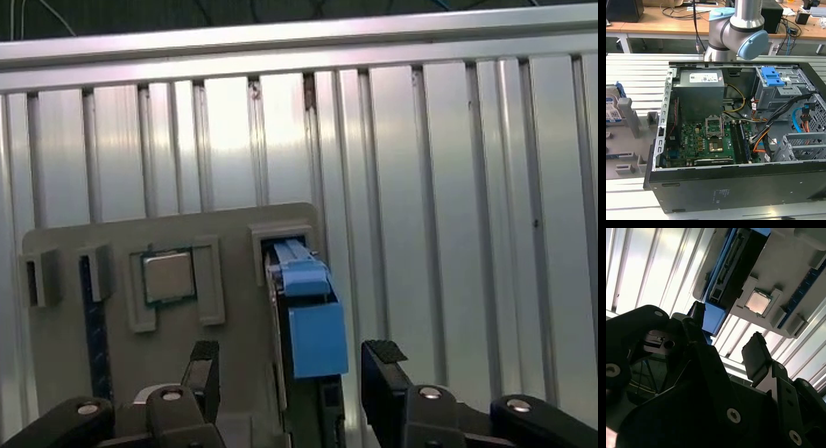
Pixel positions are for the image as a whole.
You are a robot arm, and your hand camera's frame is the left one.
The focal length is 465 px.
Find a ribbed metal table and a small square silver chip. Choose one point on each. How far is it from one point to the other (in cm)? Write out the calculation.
Ribbed metal table: at (451, 188), depth ≈ 33.6 cm
Small square silver chip: at (169, 276), depth ≈ 31.1 cm
Gap across the image ≈ 20.9 cm
Depth gap = 33.6 - 31.1 = 2.5 cm
Total distance = √(gap across the image² + depth gap²) = √(20.9² + 2.5²) = 21.0 cm
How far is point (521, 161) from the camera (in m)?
0.338
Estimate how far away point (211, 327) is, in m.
0.319
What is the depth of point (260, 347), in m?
0.319
